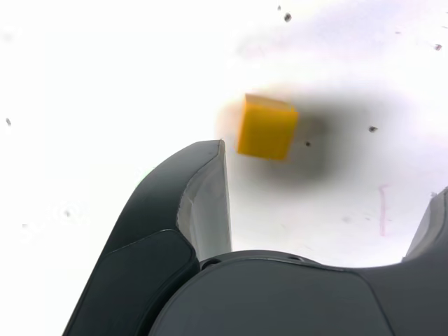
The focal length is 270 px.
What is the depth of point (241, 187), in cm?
27.4
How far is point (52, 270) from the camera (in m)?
0.334
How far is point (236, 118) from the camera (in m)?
0.245
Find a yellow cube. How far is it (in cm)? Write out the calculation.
Pixel: (267, 127)
Edge pixels: (240, 123), (294, 133)
Span in pixels = sqrt((294 - 240)^2 + (133 - 123)^2) = 55 px
Physical span ≈ 4.2 cm
Distance from the camera = focal length * physical span / span in pixels = 270 * 4.2 / 55 = 20.6 cm
